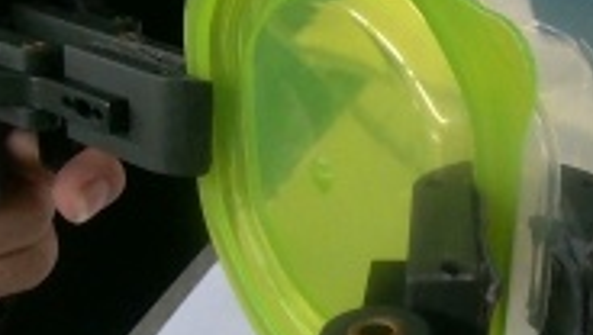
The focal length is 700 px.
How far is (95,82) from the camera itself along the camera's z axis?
0.176 meters

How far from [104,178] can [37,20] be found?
0.157 ft

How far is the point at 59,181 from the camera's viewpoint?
221mm

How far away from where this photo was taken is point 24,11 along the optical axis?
0.721ft

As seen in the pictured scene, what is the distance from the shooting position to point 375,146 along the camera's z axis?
0.120 metres

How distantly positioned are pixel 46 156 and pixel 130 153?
0.065m

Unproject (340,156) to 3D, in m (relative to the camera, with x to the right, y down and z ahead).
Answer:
(0.009, -0.002, 0.131)

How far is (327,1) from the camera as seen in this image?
0.112m

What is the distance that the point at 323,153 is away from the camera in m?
0.135

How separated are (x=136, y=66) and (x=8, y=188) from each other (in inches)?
3.48

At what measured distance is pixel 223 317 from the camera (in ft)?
1.942

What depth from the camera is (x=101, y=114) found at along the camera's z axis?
6.81 inches

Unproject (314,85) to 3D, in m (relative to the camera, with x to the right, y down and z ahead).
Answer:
(0.004, -0.015, 0.127)

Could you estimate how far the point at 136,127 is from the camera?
172 mm

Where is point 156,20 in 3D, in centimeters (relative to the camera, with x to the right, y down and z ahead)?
(-21.7, -23.6, 120.7)

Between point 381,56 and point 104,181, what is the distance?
13.8cm
